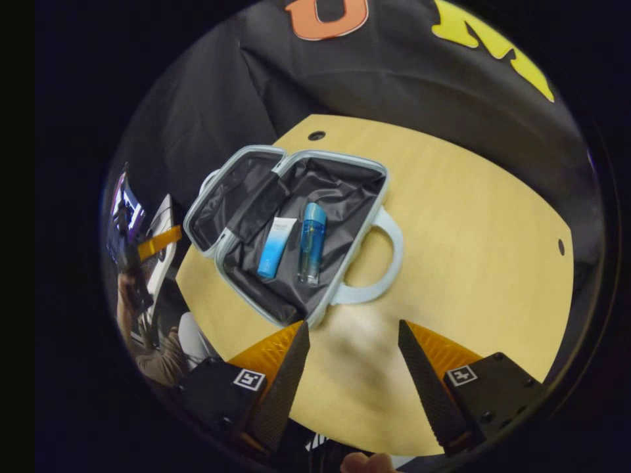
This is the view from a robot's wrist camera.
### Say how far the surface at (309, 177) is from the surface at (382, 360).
approximately 393 millimeters

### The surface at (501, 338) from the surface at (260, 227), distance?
approximately 472 millimeters

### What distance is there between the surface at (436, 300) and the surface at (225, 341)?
approximately 396 millimeters

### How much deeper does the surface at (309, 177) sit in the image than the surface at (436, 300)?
approximately 141 millimeters

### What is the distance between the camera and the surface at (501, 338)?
approximately 203 millimeters

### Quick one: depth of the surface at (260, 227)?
approximately 391 millimeters

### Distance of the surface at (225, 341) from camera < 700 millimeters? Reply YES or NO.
YES

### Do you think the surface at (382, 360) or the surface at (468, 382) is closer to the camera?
the surface at (468, 382)

